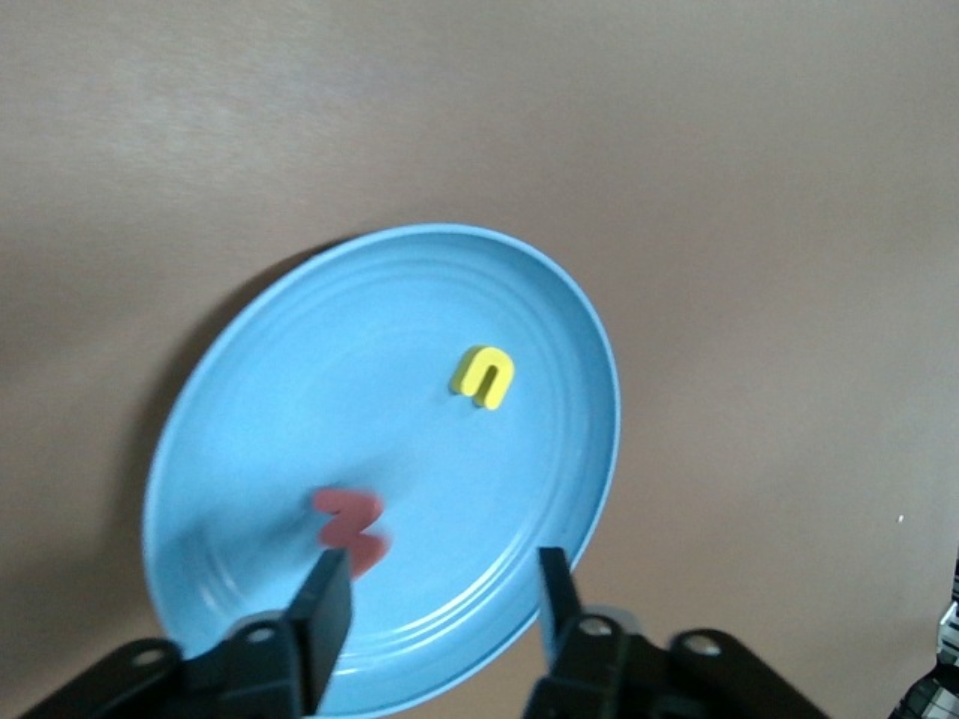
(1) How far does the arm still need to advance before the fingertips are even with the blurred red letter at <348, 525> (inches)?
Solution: 2.1 inches
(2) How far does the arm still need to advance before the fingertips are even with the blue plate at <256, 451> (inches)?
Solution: 1.5 inches
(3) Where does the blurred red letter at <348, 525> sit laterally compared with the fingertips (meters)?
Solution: left 0.039 meters
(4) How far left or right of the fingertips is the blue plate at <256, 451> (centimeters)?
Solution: left 6.7 centimeters
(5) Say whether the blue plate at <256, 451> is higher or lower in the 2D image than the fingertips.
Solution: higher
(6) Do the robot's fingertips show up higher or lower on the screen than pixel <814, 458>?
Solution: lower
